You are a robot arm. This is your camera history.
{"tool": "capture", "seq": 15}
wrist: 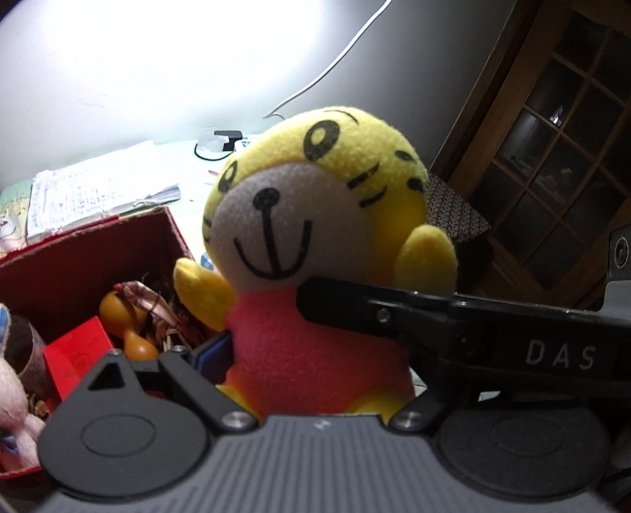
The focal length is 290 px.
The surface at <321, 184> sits 110 mm from the camera.
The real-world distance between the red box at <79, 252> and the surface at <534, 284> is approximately 1689 mm.
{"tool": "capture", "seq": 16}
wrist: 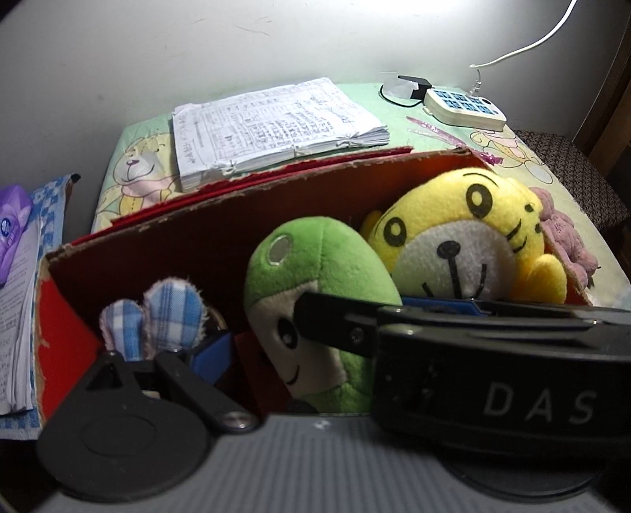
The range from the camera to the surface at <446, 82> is 564 mm.
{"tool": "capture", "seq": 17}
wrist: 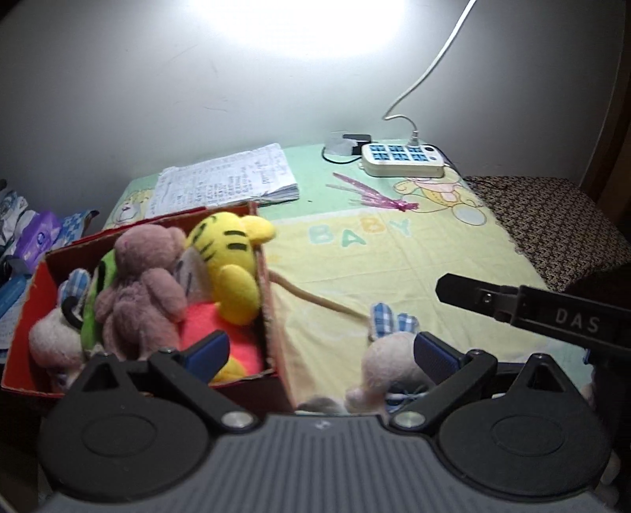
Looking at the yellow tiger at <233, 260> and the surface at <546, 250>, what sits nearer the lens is the yellow tiger at <233, 260>.
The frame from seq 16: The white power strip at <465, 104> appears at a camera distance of 453 mm.
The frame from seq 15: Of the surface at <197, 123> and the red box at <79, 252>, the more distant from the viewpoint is the surface at <197, 123>.
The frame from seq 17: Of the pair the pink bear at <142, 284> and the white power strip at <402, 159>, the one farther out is the white power strip.
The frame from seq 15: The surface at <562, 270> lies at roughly 1103 mm from the camera.
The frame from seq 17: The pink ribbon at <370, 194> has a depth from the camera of 513 mm.
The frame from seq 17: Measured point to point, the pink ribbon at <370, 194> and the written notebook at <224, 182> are 274 mm apart.
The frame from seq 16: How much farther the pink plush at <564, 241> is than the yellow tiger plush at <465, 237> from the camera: 139 mm.
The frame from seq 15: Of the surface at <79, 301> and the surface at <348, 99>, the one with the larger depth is the surface at <348, 99>.
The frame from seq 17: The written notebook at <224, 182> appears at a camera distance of 520 mm.
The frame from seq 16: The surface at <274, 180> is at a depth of 146 mm.
